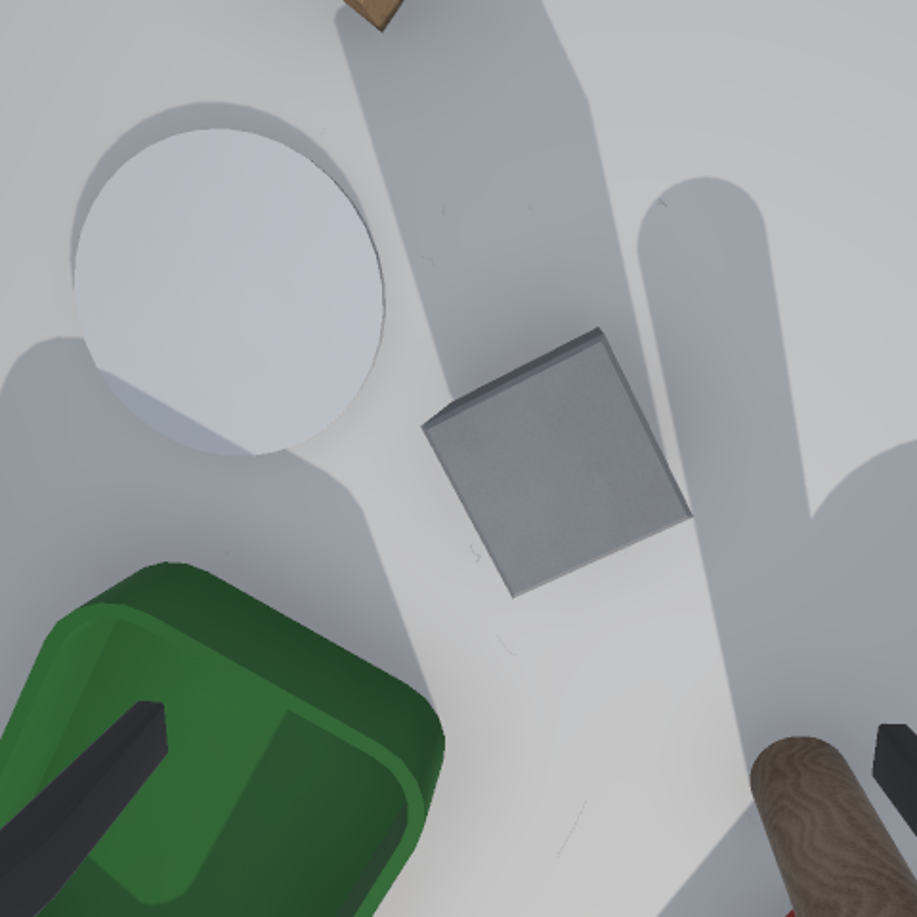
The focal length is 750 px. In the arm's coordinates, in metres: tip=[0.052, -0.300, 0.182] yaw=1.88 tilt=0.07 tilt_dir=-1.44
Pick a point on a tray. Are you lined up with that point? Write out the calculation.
Tray: at (230, 763)
Going straight down, the gripper lands at: (542, 547)
Error right in the image ≈ -0.116 m
Error up in the image ≈ -0.108 m
Image right, in the arm's axes = (cos(yaw), sin(yaw)) = (cos(1.88), sin(1.88)) = (-0.304, 0.953)
Image up, in the arm's axes = (-sin(yaw), cos(yaw)) = (-0.953, -0.304)
Move = error right × image right + error up × image up = -0.116 × (-0.304, 0.953) + (-0.108) × (-0.953, -0.304) = (0.138, -0.078) m
New position = tip + move = (0.052, -0.300) + (0.138, -0.078) = (0.190, -0.378) m
Length of the move = √(0.138² + (-0.078)²) = 0.159 m
Lined up (within 0.02 m)? 0.159 ≥ 0.02, so no
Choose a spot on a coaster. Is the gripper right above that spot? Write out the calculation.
Coaster: at (230, 293)
Going straight down, the gripper lands at: (542, 547)
Error right in the image ≈ -0.105 m
Error up in the image ≈ 0.064 m
Image right, in the arm's axes = (cos(yaw), sin(yaw)) = (cos(1.88), sin(1.88)) = (-0.304, 0.953)
Image up, in the arm's axes = (-sin(yaw), cos(yaw)) = (-0.953, -0.304)
Move = error right × image right + error up × image up = -0.105 × (-0.304, 0.953) + 0.064 × (-0.953, -0.304) = (-0.029, -0.120) m
New position = tip + move = (0.052, -0.300) + (-0.029, -0.120) = (0.023, -0.420) m
Length of the move = √((-0.029)² + (-0.120)²) = 0.123 m
Lined up (within 0.02 m)? 0.123 ≥ 0.02, so no
